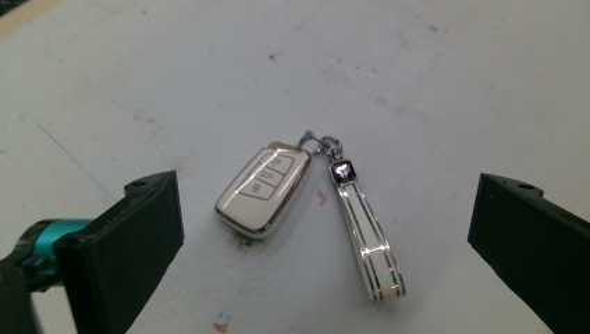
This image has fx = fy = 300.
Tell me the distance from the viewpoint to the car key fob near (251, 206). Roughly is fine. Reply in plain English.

The distance from the camera to the car key fob near (251, 206) is 0.19 m.

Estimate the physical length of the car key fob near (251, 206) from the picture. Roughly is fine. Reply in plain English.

The real-world length of the car key fob near (251, 206) comes to approximately 0.07 m.

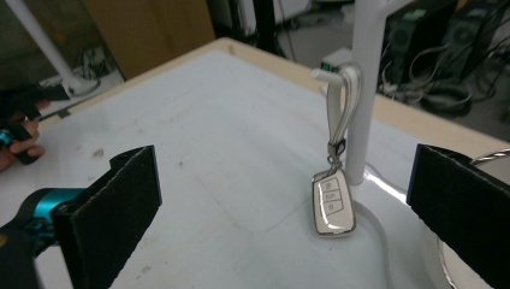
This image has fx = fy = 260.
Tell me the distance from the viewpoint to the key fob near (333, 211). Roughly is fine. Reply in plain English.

The distance from the camera to the key fob near (333, 211) is 0.26 m.

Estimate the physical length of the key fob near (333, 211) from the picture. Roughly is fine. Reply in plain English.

The real-world length of the key fob near (333, 211) comes to approximately 0.06 m.

